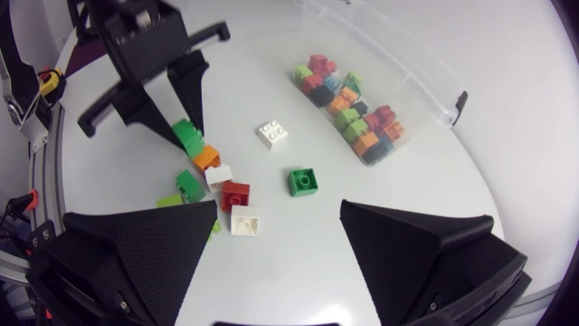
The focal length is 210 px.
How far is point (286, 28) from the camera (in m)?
0.528
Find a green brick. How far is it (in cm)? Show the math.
Pixel: (302, 182)
Endpoints: (288, 184), (315, 180)
Apparent size = √((315 - 288)² + (184 - 180)²) = 27 px
Actual size ≈ 3.8 cm
Depth = focal length · actual size / apparent size = 210 · 3.8 / 27 = 29.6 cm
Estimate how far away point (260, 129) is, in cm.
29.9
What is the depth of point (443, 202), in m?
0.323
